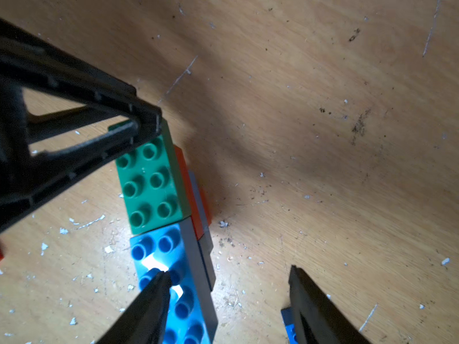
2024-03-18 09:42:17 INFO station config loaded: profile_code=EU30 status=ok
> Along the approach direction, how far must the gripper still advance to reach the green brick near column 151, row 181?
Around 3.3cm forward.
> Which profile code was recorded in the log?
The recorded profile code is EU30.
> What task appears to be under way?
Stacking or unstacking toy bricks
> For alignment with the green brick near column 151, row 181, would you move the gripper left or right?
Left for the green brick near column 151, row 181.
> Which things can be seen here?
Black gripper parts, green, blue, red and grey toy bricks, a wooden surface, small bits of debris
> find the forward offset of the light-blue brick near column 154, row 248 from the fingertips along the tool axis
About 1.6cm, forward only.
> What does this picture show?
A black robotic gripper is over a stack of colourful toy bricks on a scuffed wooden surface.
> how much do we shift the wrist sideways to center the fingers on the light-blue brick near column 154, row 248
My estimate is 3.9cm to the left.
